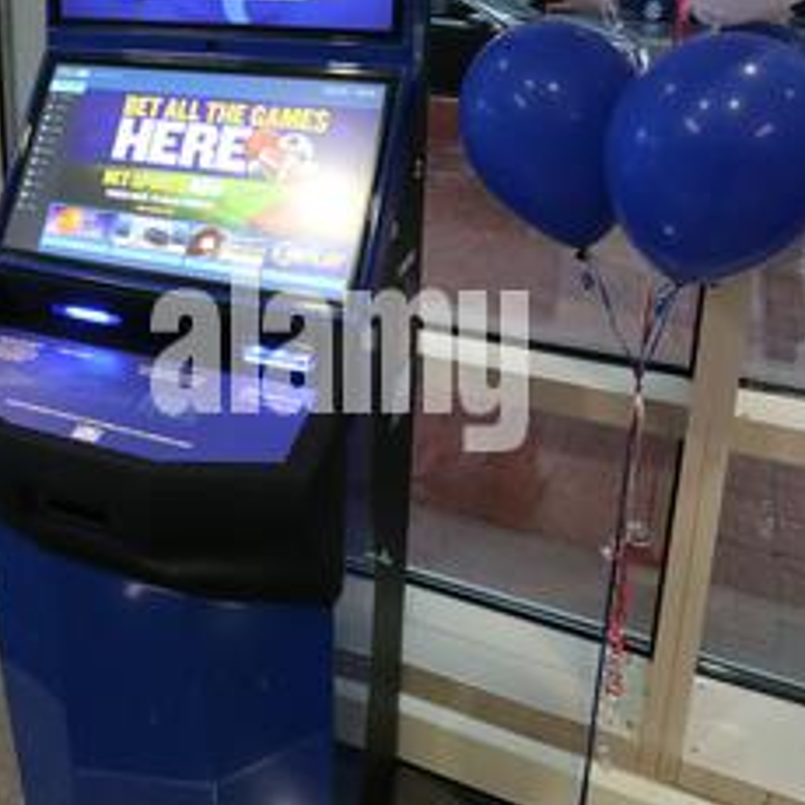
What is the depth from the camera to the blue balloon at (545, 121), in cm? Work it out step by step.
Opposite edges: (565, 17), (566, 248)
True size parallel to the image plane ≈ 27.7 cm
Size in the image = √((566 − 565)² + (248 − 17)²) = 231 px
Focal length ≈ 1090 px
Depth = focal length × true size ÷ size in the image = 1090 × 27.7 ÷ 231 = 130.7 cm
